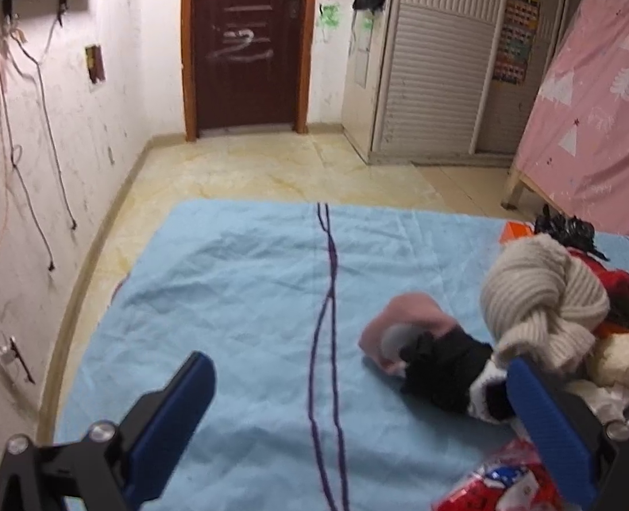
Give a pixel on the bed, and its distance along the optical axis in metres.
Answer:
(253,302), 0.223 metres

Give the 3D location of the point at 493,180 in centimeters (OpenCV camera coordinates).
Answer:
(120.0, -52.0, 214.7)

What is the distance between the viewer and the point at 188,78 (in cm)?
213.6

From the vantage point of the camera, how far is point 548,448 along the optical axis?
0.225 ft

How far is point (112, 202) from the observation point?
1622 mm

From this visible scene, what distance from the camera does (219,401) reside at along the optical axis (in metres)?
0.17

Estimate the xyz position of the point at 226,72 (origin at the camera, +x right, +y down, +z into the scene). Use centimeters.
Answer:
(-65.6, -128.1, 220.9)

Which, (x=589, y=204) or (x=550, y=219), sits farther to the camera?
(x=589, y=204)

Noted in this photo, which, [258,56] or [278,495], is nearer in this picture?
[278,495]

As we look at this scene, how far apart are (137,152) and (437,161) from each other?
6.582ft

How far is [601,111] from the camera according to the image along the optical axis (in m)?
1.12

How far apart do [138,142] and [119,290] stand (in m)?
2.27

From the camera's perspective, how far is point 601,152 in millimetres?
1154

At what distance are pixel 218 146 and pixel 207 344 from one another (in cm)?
238.9

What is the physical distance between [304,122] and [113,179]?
1.44m

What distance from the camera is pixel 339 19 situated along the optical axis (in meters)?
2.05

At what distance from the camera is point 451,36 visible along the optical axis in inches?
66.65

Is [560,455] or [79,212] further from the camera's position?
[79,212]

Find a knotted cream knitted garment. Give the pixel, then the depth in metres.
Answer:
(545, 295), 0.152 metres
